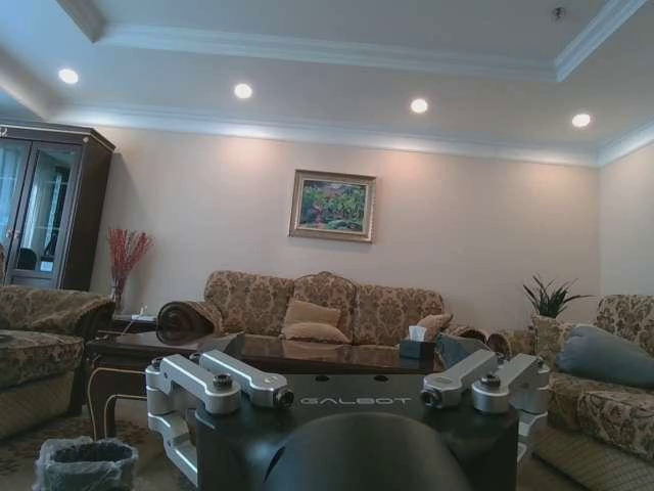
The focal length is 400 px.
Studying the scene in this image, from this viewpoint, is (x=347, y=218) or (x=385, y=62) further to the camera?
(x=347, y=218)

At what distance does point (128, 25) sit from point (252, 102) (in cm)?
113.8

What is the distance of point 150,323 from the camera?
2.83 metres

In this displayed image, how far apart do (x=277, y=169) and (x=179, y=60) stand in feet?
4.12

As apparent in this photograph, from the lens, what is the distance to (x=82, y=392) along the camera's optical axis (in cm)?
220.6

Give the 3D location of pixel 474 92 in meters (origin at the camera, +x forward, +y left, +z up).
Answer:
(3.214, -1.237, 1.261)

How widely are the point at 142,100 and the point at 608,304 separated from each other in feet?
13.70

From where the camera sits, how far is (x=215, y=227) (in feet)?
12.51

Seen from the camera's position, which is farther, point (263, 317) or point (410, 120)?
point (410, 120)

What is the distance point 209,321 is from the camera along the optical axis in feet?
9.24

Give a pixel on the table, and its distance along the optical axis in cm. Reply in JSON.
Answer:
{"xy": [254, 354], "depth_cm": 155.8}

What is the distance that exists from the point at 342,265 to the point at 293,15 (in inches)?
81.95

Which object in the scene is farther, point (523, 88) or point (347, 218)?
point (347, 218)

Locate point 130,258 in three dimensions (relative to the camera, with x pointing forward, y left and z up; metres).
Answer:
(3.632, 1.745, -0.090)

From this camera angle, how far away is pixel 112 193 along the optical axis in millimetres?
3848

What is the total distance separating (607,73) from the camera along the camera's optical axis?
282.9 cm

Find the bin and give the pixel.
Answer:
(87,461)

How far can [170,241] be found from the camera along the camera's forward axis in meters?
3.78

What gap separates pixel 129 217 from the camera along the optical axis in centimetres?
381.5
